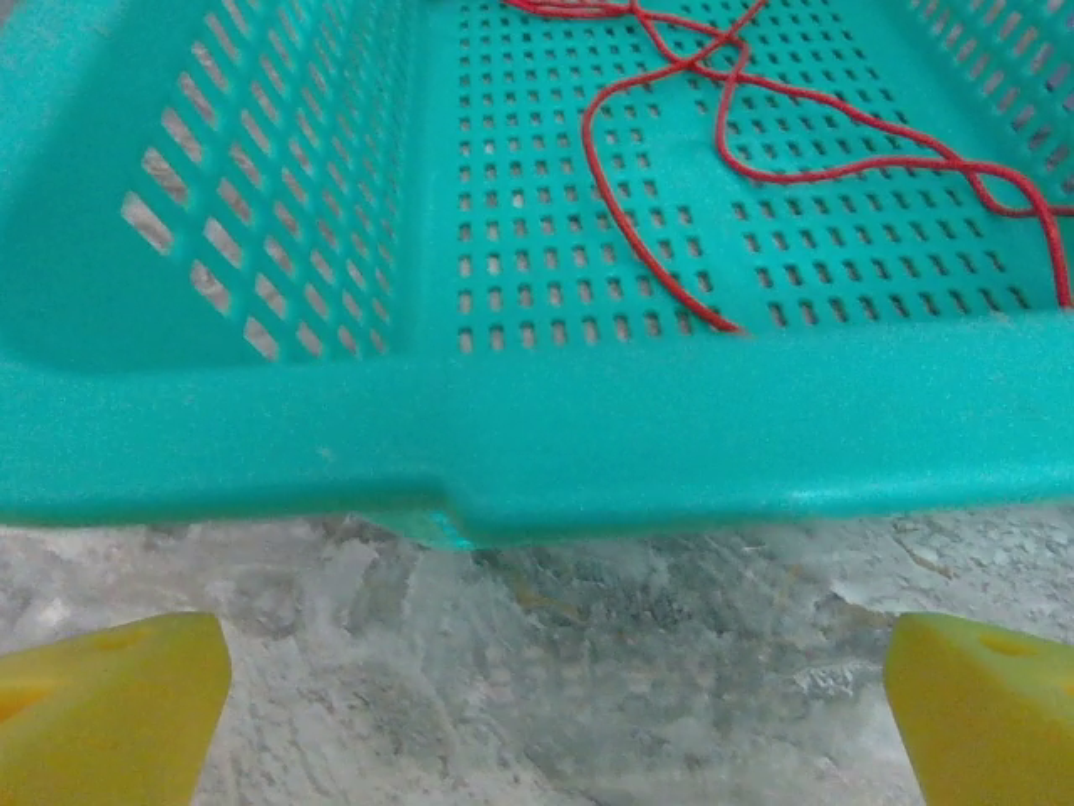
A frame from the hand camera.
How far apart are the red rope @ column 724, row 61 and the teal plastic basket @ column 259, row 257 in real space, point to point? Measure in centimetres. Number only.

22.0

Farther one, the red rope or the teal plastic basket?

red rope

